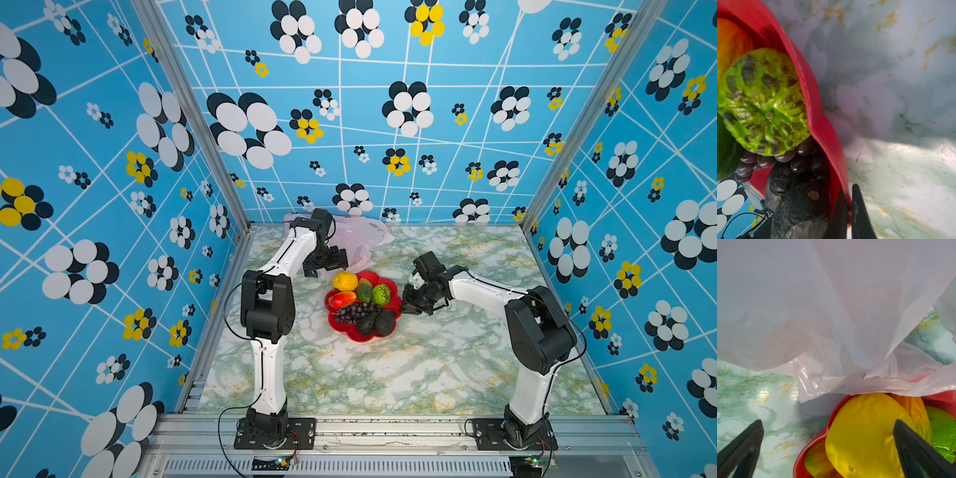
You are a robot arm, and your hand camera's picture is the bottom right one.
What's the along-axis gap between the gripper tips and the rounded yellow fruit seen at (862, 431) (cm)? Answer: 0.8
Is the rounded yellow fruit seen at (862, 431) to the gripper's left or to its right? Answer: right
